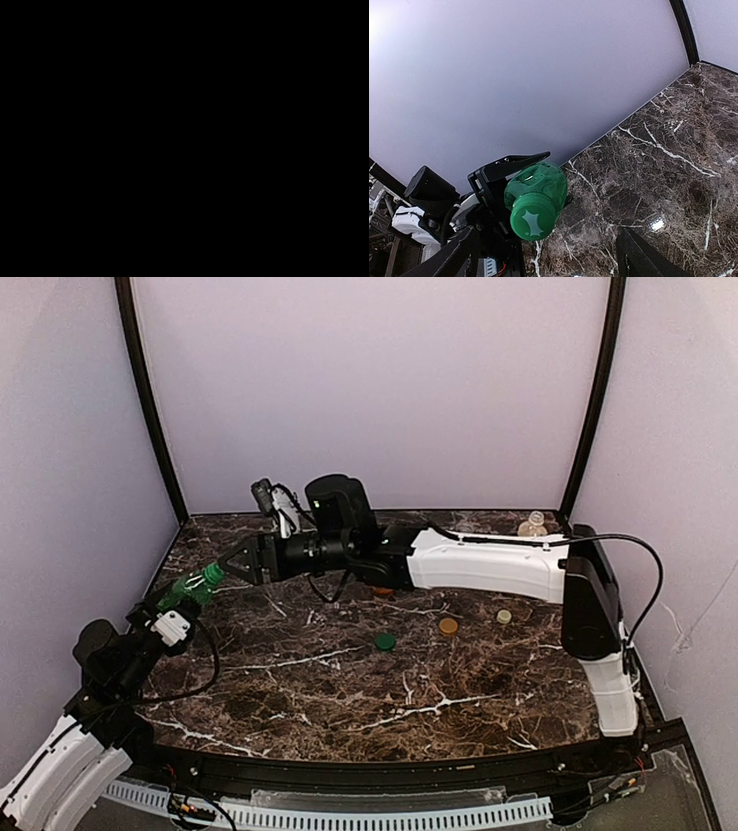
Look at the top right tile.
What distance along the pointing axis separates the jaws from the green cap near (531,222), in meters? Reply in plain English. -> 0.021 meters forward.
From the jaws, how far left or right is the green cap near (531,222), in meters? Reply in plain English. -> 0.011 meters left.
